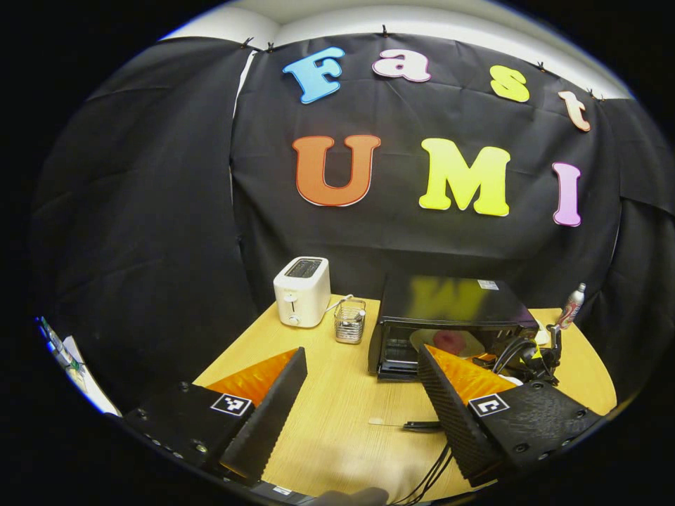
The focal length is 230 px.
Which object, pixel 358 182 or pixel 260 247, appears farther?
pixel 260 247

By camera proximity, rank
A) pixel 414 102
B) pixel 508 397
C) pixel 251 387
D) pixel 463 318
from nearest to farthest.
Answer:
1. pixel 508 397
2. pixel 251 387
3. pixel 463 318
4. pixel 414 102

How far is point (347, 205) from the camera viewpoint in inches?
28.59

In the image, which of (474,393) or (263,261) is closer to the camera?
(474,393)

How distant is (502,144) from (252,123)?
2.993ft

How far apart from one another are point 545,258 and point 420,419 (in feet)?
2.605

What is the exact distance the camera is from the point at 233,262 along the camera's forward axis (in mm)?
790

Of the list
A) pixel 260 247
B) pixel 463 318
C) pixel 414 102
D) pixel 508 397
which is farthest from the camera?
pixel 260 247

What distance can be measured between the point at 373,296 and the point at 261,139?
30.68 inches

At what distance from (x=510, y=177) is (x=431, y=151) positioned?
0.306m

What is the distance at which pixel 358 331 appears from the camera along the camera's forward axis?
509mm

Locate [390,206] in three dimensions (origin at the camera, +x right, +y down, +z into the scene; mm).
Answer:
(169, -173, 697)

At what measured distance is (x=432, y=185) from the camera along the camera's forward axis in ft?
2.131

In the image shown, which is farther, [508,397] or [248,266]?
[248,266]

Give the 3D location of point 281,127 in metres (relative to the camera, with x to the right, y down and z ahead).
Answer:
(-0.221, -0.516, 0.685)

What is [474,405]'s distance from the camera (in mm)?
57

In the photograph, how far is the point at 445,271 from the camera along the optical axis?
70.4cm

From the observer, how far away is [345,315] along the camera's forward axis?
53.9 cm

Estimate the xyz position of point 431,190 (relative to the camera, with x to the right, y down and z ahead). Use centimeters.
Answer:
(29.7, -23.5, 65.5)

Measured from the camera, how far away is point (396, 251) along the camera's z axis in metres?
0.728

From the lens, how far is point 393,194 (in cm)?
68.6

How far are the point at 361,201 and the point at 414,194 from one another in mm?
176

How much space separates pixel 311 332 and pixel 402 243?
427mm
